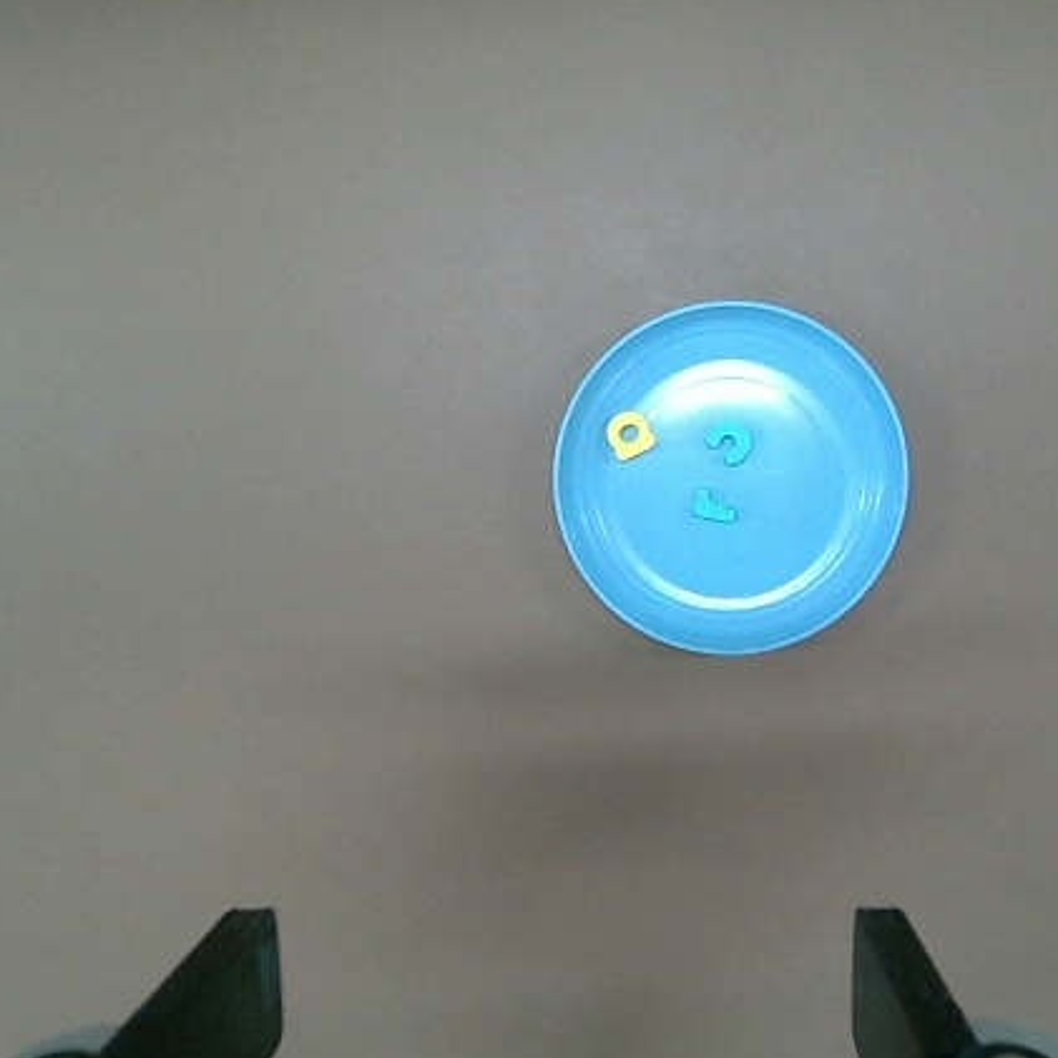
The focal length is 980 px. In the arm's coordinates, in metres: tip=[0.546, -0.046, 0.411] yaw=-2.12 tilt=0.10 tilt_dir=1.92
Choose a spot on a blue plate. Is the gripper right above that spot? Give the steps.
Blue plate: pixel (732, 448)
Going straight down, the gripper lands at: (655, 554)
Error right in the picture ≈ 0.045 m
Error up in the picture ≈ 0.060 m
Picture right, in the arm's axes = (cos(yaw), sin(yaw)) = (cos(-2.12), sin(-2.12)) = (-0.522, -0.853)
Picture up, in the arm's axes = (-sin(yaw), cos(yaw)) = (0.853, -0.522)
Move = error right × picture right + error up × picture up = 0.045 × (-0.522, -0.853) + 0.060 × (0.853, -0.522) = (0.028, -0.070) m
Goal = tip + move = (0.546, -0.046) + (0.028, -0.070) = (0.574, -0.116) m
Distance to move = √(0.028² + (-0.070)²) = 0.075 m
Lined up (within 0.02 m)? 0.075 ≥ 0.02, so no
